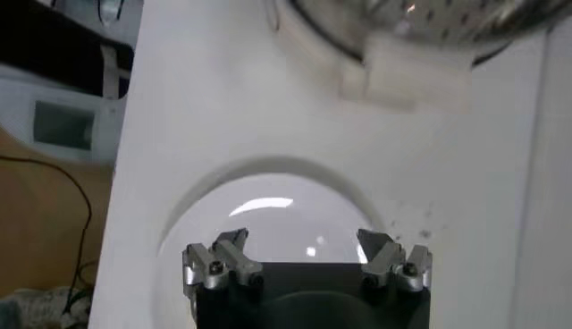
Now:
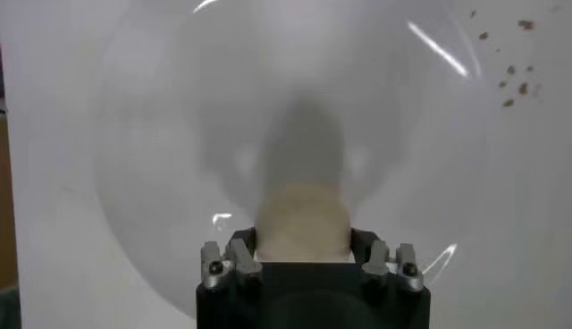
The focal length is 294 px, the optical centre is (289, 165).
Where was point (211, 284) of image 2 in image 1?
on the gripper
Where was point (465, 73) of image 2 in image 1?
hidden
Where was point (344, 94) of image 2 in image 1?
[308, 260]
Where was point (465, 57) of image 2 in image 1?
hidden
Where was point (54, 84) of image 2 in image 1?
[135, 227]
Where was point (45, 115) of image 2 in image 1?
[125, 245]
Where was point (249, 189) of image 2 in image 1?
hidden
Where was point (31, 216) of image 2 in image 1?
[102, 305]
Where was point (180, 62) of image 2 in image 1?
[213, 229]
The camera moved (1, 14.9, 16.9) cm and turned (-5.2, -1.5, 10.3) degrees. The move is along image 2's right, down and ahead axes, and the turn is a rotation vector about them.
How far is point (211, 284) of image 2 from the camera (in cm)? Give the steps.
In image 1: it moves with the camera, so can't triangulate
Depth ≈ 14.4 cm
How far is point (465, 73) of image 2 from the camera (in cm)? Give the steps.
In image 1: hidden, so can't triangulate
Depth ≈ 24.1 cm
